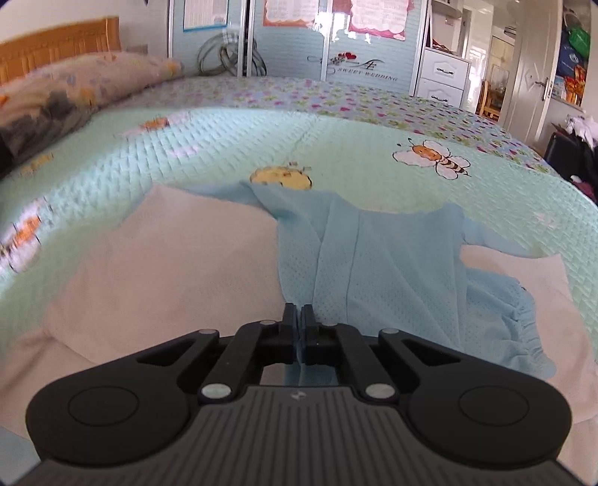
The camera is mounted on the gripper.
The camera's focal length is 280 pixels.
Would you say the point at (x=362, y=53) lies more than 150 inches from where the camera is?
No

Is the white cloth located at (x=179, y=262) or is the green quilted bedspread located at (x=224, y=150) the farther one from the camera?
The green quilted bedspread

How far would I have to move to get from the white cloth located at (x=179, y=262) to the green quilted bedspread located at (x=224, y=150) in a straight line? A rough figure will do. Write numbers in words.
Ten inches

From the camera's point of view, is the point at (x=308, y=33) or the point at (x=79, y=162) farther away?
The point at (x=308, y=33)

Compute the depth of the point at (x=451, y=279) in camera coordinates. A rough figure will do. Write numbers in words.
Seven inches

